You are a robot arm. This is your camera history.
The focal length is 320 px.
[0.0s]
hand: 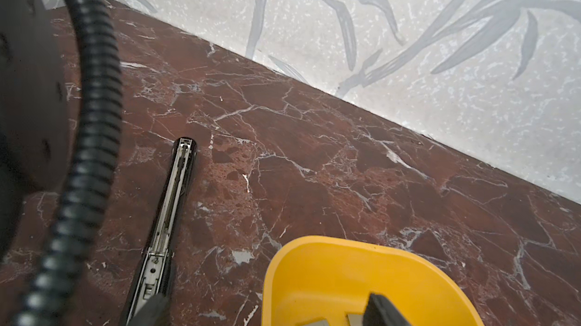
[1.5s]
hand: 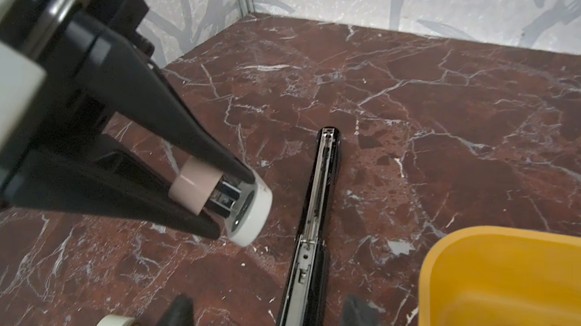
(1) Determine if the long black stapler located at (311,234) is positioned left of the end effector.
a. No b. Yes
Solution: a.
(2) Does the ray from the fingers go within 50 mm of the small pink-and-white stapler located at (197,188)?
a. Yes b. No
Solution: a.
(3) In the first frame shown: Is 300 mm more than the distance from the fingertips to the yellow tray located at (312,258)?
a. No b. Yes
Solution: b.
